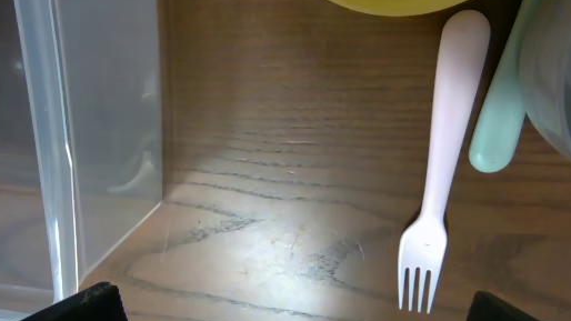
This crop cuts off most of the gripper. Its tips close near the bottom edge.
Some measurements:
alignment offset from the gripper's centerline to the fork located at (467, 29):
8 cm right and 7 cm up
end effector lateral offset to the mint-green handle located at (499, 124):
10 cm right
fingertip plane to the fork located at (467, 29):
11 cm
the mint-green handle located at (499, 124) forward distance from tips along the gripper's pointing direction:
10 cm
